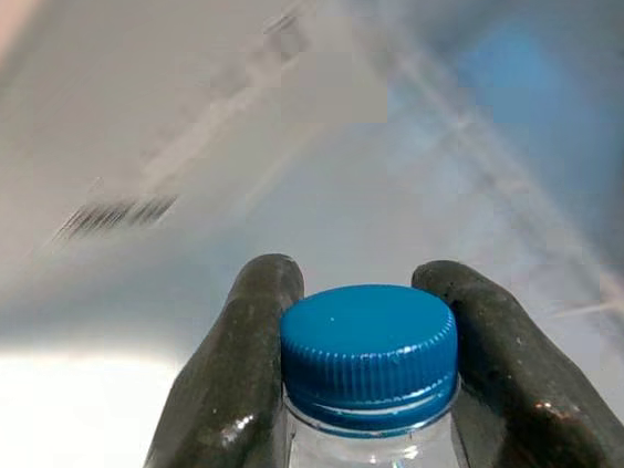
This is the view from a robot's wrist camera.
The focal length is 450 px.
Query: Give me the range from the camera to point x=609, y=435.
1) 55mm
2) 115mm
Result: 1
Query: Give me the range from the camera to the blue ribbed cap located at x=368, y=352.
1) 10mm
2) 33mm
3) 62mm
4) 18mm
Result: 3
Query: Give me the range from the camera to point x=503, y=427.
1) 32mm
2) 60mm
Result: 2
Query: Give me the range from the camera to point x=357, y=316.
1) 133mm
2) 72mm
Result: 2
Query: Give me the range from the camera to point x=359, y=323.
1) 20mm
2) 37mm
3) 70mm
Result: 3
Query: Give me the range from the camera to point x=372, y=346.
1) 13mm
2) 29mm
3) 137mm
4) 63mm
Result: 4
